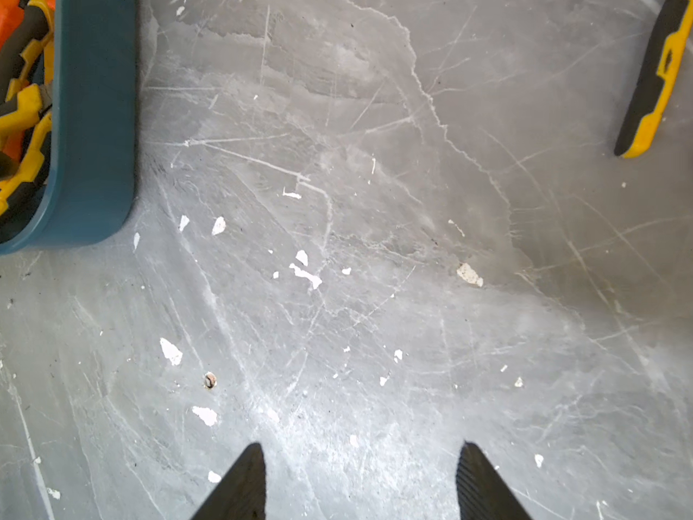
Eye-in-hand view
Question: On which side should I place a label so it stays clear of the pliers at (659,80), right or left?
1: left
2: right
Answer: 1

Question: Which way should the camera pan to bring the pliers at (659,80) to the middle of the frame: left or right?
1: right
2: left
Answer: 1

